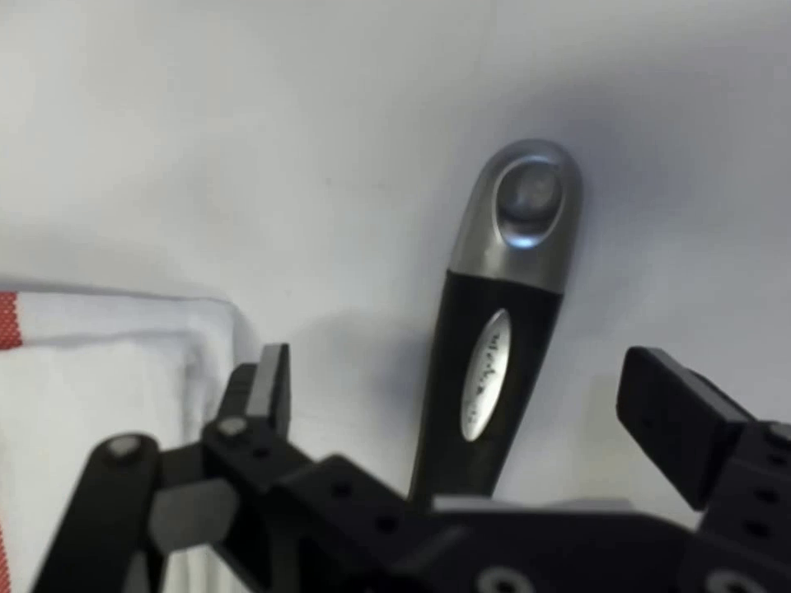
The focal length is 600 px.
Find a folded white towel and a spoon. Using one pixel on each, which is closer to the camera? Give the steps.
Folded white towel: pixel (82, 411), depth ≈ 17.7 cm
Spoon: pixel (507, 305), depth ≈ 15.4 cm
Compare the depths: 15.4 < 17.7
Closer: spoon
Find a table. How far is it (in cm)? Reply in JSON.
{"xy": [141, 164], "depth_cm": 17.7}
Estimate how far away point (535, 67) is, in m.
0.142
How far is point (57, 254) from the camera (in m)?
0.199
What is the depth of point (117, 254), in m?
0.194
